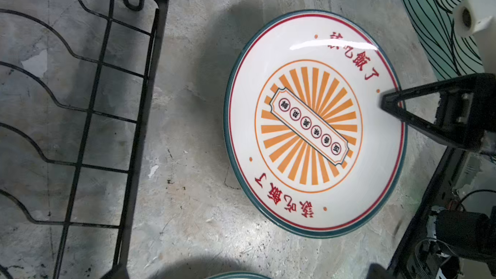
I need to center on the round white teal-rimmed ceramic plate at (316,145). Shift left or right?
I'd say right.
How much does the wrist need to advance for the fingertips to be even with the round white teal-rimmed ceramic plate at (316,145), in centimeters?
15.5 centimeters.
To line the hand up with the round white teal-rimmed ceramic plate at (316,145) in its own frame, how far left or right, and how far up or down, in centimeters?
The gripper should go 7.0 centimeters to the right and 3.6 centimeters down.
